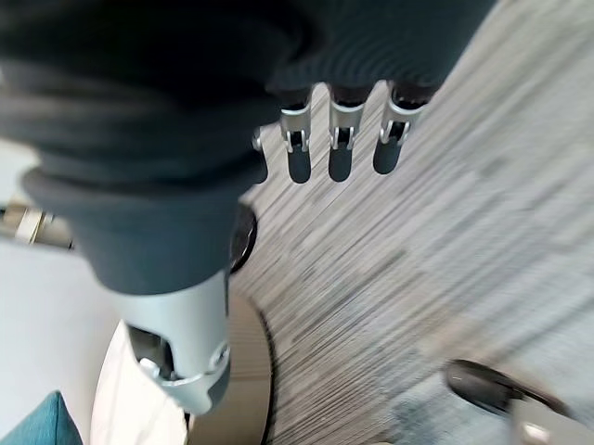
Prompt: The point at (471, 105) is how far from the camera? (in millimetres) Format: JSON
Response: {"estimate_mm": 660}

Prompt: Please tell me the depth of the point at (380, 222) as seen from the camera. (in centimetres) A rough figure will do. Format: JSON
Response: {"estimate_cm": 73}

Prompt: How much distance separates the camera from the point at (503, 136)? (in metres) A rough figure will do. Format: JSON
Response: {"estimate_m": 0.60}

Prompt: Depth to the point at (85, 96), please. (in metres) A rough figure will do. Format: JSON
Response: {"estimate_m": 0.04}

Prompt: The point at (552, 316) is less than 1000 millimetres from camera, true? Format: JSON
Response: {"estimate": true}

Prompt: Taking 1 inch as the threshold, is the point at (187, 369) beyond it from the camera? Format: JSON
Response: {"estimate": true}

